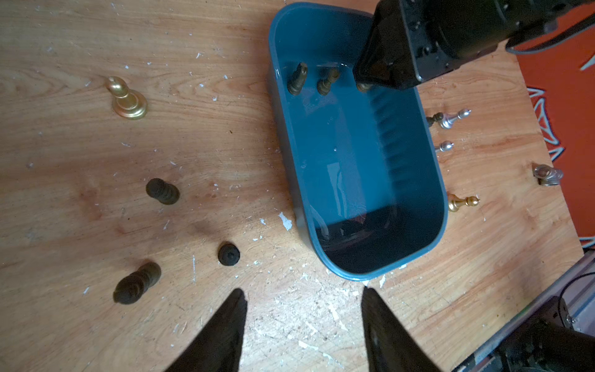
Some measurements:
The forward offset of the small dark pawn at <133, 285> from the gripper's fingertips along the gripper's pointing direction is 27 mm.
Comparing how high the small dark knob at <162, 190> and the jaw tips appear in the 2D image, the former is higher.
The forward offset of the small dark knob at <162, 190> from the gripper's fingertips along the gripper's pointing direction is 69 mm.
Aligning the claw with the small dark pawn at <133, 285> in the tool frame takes 106 mm left and 27 mm down.
